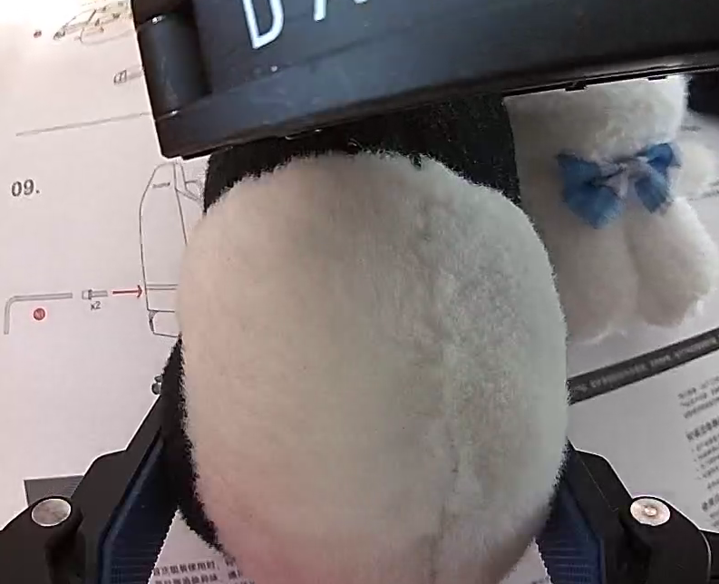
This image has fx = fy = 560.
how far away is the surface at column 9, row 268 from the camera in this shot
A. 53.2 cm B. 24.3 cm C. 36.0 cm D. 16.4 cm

D.

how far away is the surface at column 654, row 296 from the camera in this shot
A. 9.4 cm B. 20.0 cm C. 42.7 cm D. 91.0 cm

B.

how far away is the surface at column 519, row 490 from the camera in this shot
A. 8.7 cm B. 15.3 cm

A.

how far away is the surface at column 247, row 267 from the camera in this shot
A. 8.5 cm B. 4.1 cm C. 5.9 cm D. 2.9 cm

A.

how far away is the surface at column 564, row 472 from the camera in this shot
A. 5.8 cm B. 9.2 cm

B.

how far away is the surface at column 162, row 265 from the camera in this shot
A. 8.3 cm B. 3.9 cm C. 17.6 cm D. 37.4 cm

C.

